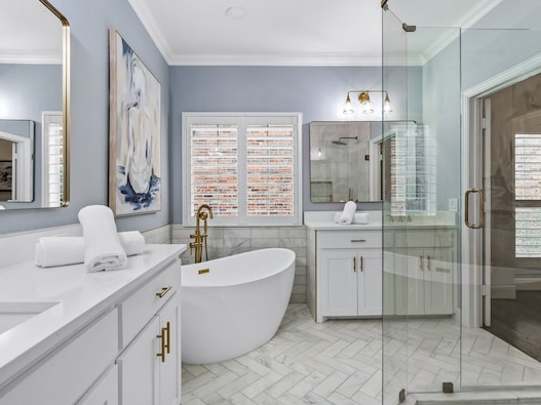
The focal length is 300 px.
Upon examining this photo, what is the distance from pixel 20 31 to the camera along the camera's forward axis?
1.16 meters

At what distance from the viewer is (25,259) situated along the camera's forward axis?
3.79 feet

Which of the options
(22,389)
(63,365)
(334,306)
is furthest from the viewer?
(334,306)

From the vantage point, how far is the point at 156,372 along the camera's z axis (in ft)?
3.82

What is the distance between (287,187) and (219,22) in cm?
158

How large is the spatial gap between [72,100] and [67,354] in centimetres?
128

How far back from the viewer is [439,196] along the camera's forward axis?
1493 millimetres

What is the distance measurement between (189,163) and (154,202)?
2.37 feet

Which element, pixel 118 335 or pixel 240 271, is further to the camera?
pixel 240 271

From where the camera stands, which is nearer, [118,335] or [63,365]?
[63,365]

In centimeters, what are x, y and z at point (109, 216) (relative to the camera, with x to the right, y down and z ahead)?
(-69, 6, 131)

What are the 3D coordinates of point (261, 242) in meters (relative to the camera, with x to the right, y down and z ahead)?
(-0.09, 0.41, 3.08)

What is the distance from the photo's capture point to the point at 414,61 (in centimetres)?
150

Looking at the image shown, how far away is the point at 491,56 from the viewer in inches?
55.0

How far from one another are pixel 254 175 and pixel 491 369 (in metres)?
2.35

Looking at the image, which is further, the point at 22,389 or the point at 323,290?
the point at 323,290

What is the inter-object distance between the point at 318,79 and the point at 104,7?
2.02 meters

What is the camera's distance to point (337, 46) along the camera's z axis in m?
2.93

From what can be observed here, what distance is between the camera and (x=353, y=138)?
3.13 m

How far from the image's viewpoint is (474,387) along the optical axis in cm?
142

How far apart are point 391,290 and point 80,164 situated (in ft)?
5.67

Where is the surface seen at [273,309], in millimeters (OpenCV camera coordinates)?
(24, 812, 2273)

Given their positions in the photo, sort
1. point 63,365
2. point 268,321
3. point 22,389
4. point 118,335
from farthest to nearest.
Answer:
point 268,321 → point 118,335 → point 63,365 → point 22,389
